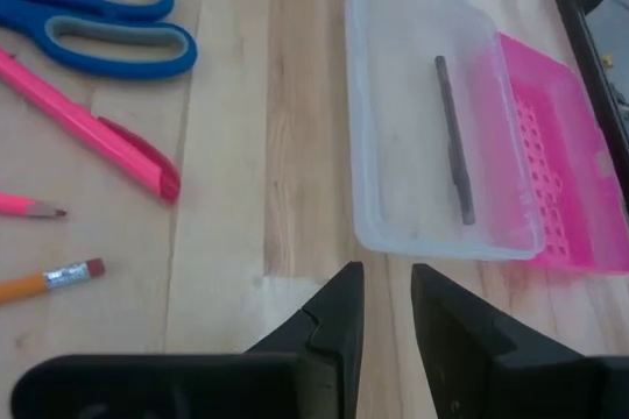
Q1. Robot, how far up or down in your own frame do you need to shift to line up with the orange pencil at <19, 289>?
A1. Down 2.3cm

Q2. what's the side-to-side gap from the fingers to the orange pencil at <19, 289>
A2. Left 13.9cm

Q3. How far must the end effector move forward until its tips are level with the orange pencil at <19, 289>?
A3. 2.8cm

